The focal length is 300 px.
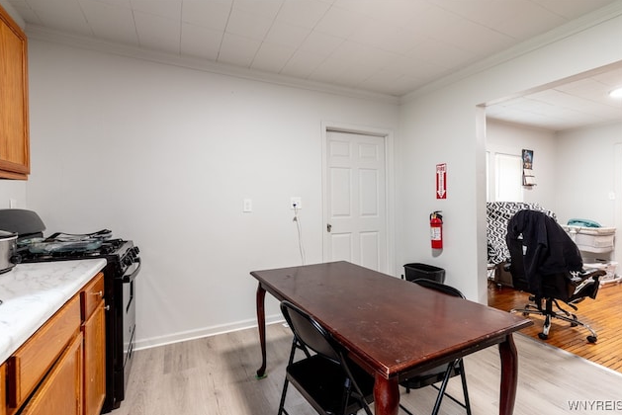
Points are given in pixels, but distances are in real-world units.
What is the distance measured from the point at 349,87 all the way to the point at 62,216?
300 cm

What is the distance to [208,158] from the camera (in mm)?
2792

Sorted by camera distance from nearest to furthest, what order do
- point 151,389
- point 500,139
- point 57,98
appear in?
point 151,389 → point 57,98 → point 500,139

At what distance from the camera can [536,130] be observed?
17.4ft

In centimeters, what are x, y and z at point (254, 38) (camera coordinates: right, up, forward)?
(-45, 136, 239)

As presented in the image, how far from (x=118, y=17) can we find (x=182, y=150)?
1040 millimetres

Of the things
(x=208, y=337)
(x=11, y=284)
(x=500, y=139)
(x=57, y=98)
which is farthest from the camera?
(x=500, y=139)

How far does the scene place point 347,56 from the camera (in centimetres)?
273

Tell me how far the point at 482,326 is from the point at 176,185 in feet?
8.16

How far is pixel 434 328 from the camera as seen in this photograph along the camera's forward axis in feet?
3.91

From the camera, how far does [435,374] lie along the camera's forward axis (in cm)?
141

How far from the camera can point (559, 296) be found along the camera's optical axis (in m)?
2.62

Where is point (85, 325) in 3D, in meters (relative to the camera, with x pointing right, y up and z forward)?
(-1.05, -0.55, 1.39)

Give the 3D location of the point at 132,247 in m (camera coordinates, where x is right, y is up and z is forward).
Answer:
(-1.30, -0.29, 2.16)

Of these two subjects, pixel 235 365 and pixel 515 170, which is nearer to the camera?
pixel 235 365

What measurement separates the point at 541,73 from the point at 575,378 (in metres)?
2.30

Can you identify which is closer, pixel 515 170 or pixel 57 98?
pixel 57 98

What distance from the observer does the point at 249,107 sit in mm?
2980

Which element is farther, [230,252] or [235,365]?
[230,252]

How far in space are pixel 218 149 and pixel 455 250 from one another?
2645mm

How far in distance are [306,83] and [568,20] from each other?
2.19 meters

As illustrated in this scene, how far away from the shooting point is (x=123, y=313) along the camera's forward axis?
1.82 m

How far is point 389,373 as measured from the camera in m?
0.90
